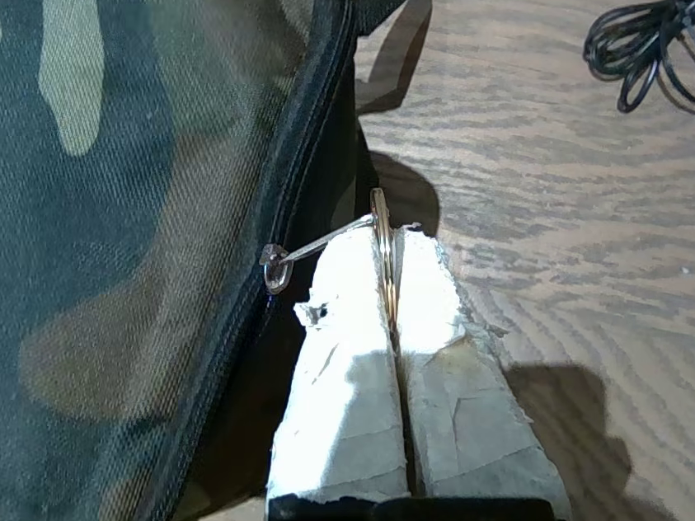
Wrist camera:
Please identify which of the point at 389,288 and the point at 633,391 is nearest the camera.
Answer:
point at 389,288
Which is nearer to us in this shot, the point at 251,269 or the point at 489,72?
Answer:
point at 251,269
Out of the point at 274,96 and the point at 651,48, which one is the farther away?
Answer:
point at 651,48
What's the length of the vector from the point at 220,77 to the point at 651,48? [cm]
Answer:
26.4
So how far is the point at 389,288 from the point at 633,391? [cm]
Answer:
23.0
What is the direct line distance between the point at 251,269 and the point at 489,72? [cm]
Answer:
24.1
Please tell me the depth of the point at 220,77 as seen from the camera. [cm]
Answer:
14.5
